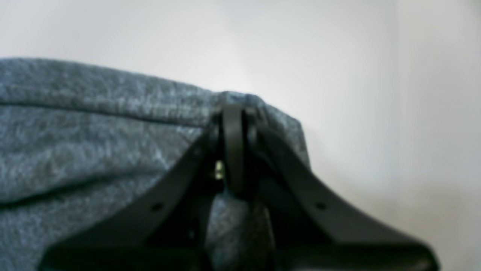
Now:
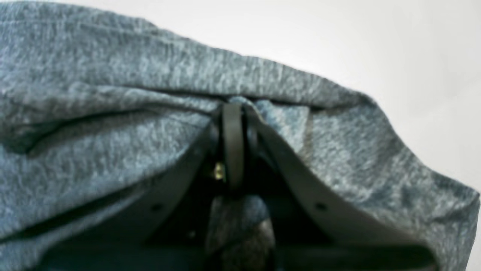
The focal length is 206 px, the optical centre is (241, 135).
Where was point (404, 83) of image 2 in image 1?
[187, 25]
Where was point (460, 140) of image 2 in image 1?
[263, 66]
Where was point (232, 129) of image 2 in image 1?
moved
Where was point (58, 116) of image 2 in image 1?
moved
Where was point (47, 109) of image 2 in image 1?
moved
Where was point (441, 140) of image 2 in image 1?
[239, 73]
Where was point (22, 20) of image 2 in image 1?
out of view
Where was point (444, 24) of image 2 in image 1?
out of view
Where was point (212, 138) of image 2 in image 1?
on the gripper
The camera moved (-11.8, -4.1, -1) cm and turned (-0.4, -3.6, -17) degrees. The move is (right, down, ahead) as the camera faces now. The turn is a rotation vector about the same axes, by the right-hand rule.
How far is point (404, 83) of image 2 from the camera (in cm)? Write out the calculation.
In image 1: (187, 25)
Lens distortion: small
Corrected for the turn = (187, 25) rotated by (0.4, 3.6, 17) degrees = (235, 15)
Parallax in x = 235 − 404 = -169 px
Pixels from centre = 235 − 241 = -6 px
Depth = (focal length × move right − pixels from centre × move ahead) / parallax = (206 × (-11.8) − (-6) × (-1)) / (-169) = (-2430.8 − 6) / (-169) = -2436.8 / (-169) = 14.4 cm
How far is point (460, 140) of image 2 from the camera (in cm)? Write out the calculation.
In image 1: (263, 66)
Lens distortion: small
Corrected for the turn = (263, 66) rotated by (0.4, 3.6, 17) degrees = (296, 75)
Parallax in x = 296 − 460 = -164 px
Pixels from centre = 296 − 241 = 55 px
Depth = (focal length × move right − pixels from centre × move ahead) / parallax = (206 × (-11.8) − 55 × (-1)) / (-164) = (-2430.8 − (-55)) / (-164) = -2375.8 / (-164) = 14.5 cm
